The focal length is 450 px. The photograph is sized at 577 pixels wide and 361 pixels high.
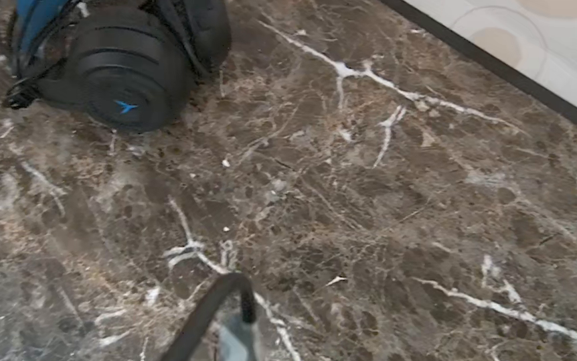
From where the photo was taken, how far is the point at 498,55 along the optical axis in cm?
50.1

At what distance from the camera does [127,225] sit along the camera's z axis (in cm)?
38.0

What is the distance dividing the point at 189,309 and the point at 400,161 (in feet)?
0.740

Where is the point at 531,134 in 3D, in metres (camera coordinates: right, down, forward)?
(0.238, -0.044, 0.453)

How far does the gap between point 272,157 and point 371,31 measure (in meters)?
0.172

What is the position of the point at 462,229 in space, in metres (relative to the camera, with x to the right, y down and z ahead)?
(0.155, 0.040, 0.414)

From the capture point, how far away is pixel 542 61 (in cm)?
48.1

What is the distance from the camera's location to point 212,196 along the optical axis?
0.396m

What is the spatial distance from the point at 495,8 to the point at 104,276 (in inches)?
17.56

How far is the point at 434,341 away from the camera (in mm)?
381

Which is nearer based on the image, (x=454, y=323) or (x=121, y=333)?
(x=121, y=333)

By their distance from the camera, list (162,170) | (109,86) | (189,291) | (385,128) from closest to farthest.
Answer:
(109,86)
(189,291)
(162,170)
(385,128)

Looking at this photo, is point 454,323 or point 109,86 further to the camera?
point 454,323

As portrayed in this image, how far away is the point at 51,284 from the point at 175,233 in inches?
4.07

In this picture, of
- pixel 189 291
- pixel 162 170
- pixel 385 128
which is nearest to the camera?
pixel 189 291

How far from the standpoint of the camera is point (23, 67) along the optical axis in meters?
0.353

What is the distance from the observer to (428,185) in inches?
16.65

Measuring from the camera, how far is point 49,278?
1.179 ft

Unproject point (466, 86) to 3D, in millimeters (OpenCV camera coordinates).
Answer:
(179, -90, 461)

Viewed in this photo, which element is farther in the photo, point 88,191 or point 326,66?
point 326,66

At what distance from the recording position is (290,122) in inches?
16.77

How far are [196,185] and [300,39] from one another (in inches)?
7.01

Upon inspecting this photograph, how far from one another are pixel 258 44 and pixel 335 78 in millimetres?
85
